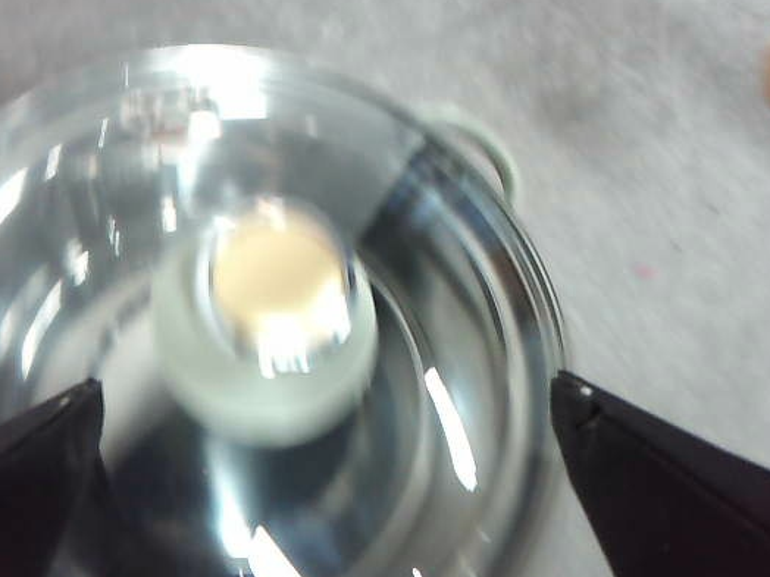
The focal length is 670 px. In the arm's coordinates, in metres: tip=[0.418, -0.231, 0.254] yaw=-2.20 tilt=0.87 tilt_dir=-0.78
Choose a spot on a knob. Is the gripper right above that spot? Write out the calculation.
Knob: pixel (266, 313)
Spot straight below the gripper: (253, 528)
Gap right in the picture ≈ -0.011 m
Gap up in the picture ≈ 0.035 m
Picture right, in the arm's axes = (cos(yaw), sin(yaw)) = (cos(-2.20), sin(-2.20)) = (-0.589, -0.808)
Picture up, in the arm's axes = (-sin(yaw), cos(yaw)) = (0.808, -0.589)
Move = gap right × picture right + gap up × picture up = -0.011 × (-0.589, -0.808) + 0.035 × (0.808, -0.589) = (0.035, -0.012) m
Goal = tip + move = (0.418, -0.231) + (0.035, -0.012) = (0.453, -0.243) m
Distance to move = √(0.035² + (-0.012)²) = 0.037 m
Lined up (within 0.02 m)? 0.037 ≥ 0.02, so no
